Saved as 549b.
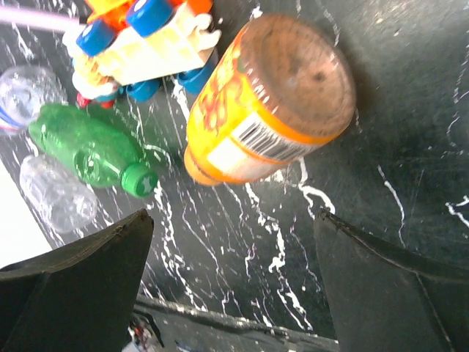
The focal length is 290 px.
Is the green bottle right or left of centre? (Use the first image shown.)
left

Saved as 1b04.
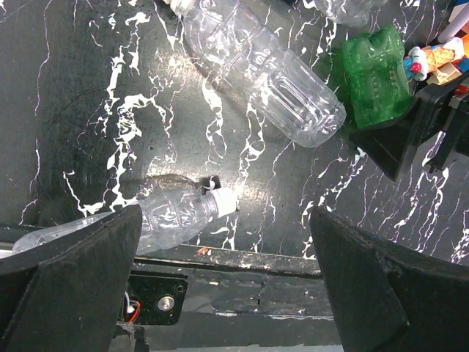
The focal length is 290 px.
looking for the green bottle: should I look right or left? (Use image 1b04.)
right

